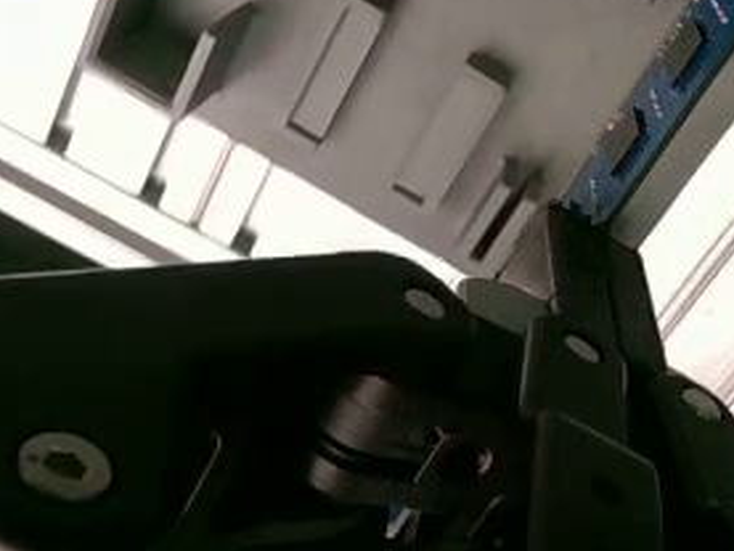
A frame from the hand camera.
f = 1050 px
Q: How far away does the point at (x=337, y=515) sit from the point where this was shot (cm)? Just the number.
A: 10.8
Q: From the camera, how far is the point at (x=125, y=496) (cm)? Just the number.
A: 7.6
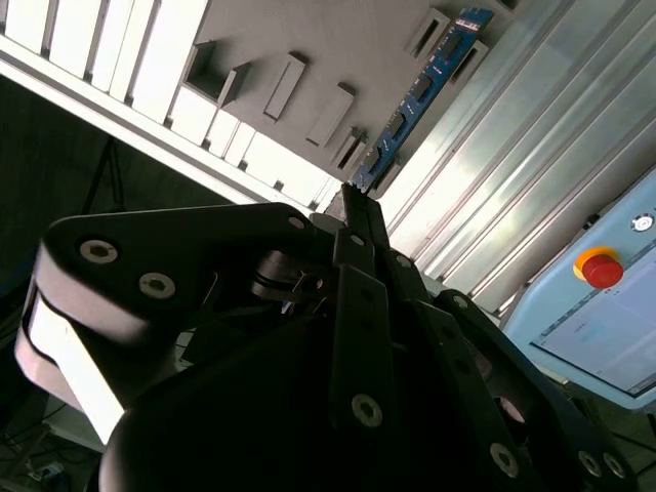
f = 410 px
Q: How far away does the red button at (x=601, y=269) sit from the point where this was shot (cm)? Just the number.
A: 34.3
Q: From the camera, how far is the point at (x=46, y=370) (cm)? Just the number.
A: 8.8
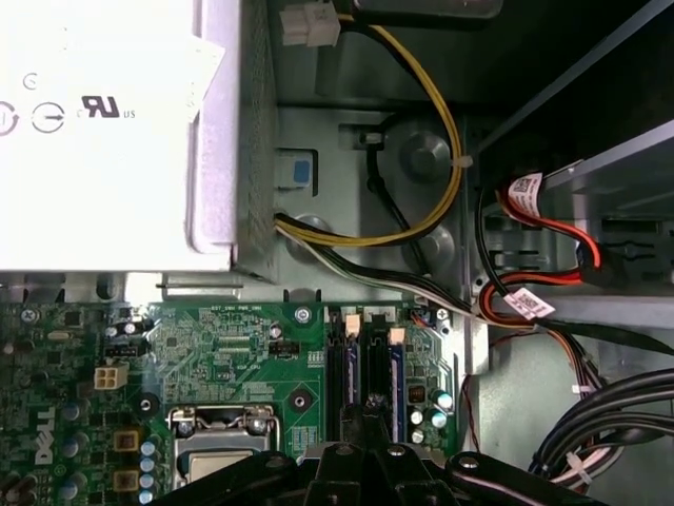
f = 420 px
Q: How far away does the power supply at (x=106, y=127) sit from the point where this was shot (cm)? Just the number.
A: 7.3
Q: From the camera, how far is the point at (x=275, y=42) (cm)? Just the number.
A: 16.8
